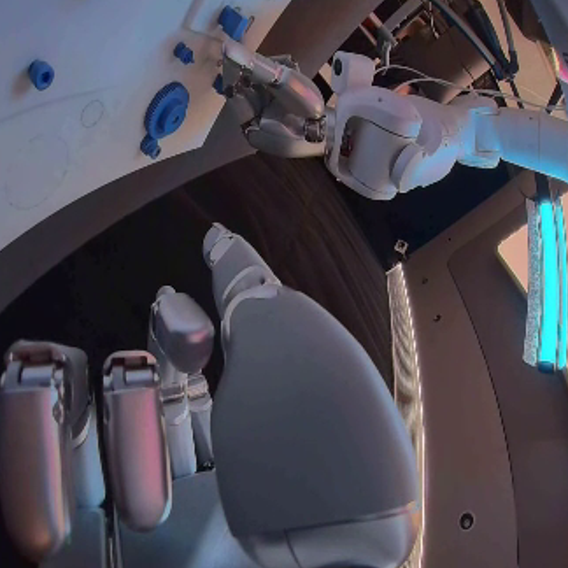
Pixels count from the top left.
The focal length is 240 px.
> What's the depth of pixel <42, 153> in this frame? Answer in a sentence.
From where the picture was taken, pixel <42, 153> is about 0.11 m away.
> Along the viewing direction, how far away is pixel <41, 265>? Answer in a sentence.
The depth of pixel <41, 265> is 0.18 m.
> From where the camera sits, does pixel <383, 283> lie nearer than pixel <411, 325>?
Nope
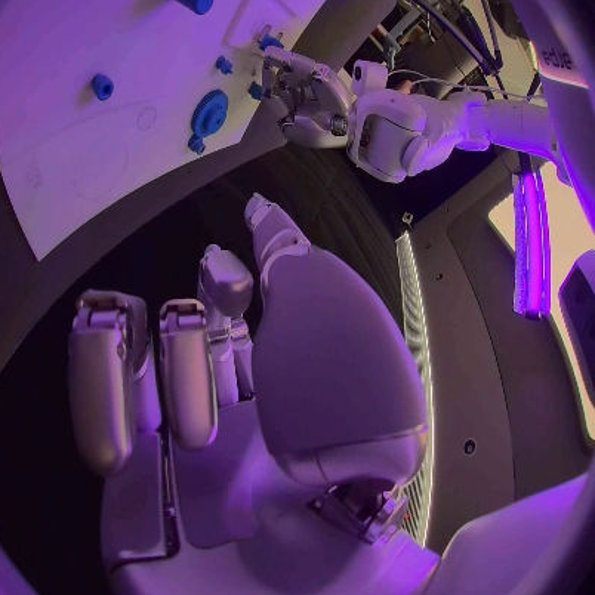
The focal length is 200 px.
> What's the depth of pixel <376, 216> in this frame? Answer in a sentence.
From where the picture was taken, pixel <376, 216> is about 2.27 m away.
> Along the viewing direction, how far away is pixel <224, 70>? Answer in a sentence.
The depth of pixel <224, 70> is 0.15 m.
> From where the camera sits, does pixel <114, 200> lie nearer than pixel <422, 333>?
Yep
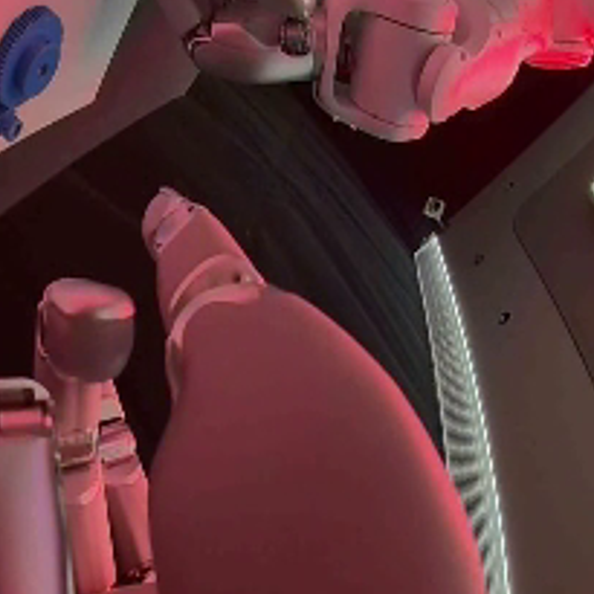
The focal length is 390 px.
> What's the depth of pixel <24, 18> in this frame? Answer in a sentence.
From where the picture was taken, pixel <24, 18> is about 0.18 m away.
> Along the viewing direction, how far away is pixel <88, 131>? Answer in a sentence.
The depth of pixel <88, 131> is 0.42 m.
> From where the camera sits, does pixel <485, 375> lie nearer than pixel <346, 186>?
Yep
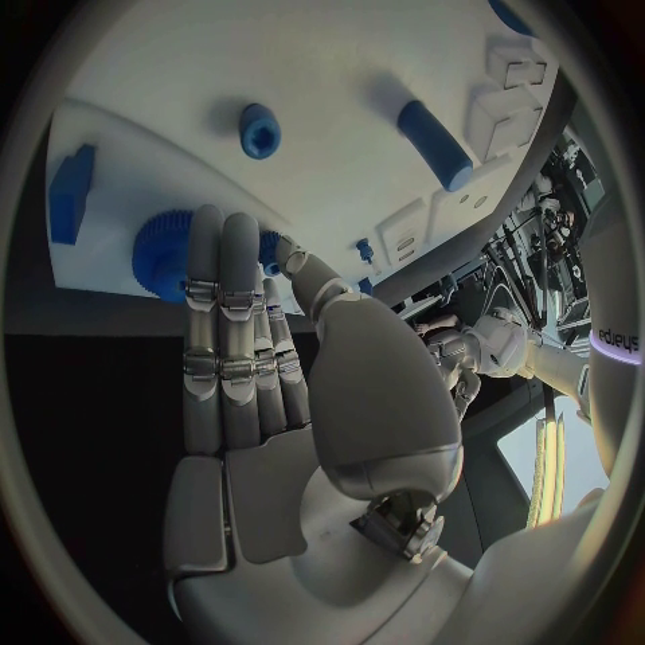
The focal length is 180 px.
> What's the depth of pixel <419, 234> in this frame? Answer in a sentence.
From where the picture was taken, pixel <419, 234> is about 0.19 m away.
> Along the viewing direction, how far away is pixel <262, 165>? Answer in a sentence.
The depth of pixel <262, 165> is 0.07 m.
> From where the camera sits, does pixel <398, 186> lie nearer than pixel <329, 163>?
Nope
